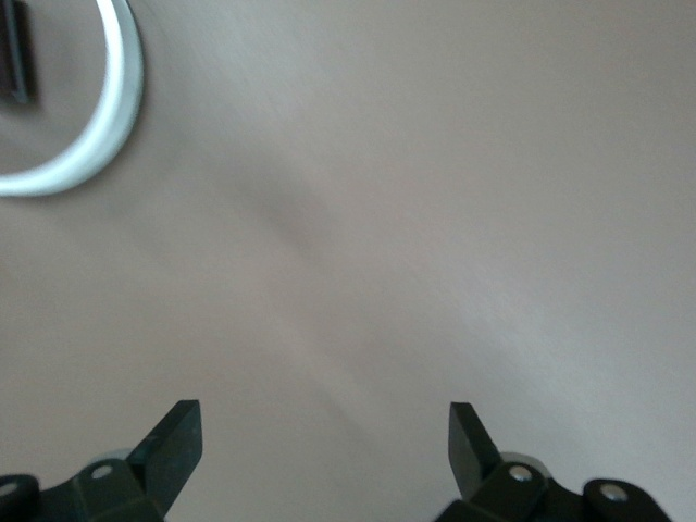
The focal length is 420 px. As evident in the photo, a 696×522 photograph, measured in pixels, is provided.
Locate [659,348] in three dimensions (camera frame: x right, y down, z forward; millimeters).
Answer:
(217, 58, 294)

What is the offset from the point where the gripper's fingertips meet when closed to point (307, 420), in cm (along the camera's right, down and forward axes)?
(-2.1, 4.8, 13.5)

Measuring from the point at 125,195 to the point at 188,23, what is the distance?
11.3 cm

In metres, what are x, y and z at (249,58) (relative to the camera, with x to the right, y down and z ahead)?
(-0.062, -0.127, 0.256)

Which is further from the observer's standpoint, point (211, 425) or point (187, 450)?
point (211, 425)

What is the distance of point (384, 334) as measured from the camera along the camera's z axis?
0.289 metres

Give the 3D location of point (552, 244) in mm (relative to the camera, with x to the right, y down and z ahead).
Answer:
(134, -14, 280)

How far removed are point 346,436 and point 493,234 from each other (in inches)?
6.88

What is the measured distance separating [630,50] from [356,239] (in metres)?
0.207

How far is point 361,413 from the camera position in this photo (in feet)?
0.980

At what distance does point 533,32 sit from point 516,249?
135 mm

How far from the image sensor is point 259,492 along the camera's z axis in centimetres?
30.9

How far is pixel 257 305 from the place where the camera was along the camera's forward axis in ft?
0.930

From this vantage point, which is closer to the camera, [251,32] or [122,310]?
[251,32]

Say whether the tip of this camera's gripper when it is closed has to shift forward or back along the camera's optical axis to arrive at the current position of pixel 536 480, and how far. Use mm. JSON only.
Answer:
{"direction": "back", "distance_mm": 63}

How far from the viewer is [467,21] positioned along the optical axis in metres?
0.255

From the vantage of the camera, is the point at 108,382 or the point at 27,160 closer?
the point at 27,160

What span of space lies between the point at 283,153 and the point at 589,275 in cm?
22.0

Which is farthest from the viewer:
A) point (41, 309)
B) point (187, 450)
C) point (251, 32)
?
point (41, 309)

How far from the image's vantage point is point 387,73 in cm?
25.9

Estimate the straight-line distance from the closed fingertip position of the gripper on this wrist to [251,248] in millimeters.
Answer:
145

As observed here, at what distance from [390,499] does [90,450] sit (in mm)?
221

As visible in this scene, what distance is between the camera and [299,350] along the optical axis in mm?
290

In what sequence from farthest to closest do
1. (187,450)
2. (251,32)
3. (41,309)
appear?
(41,309) > (251,32) > (187,450)

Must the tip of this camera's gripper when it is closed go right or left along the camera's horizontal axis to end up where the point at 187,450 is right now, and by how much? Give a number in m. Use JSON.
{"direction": "left", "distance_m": 0.044}

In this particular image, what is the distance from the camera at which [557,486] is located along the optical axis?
4.18 inches

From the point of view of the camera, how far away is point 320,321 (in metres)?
0.286
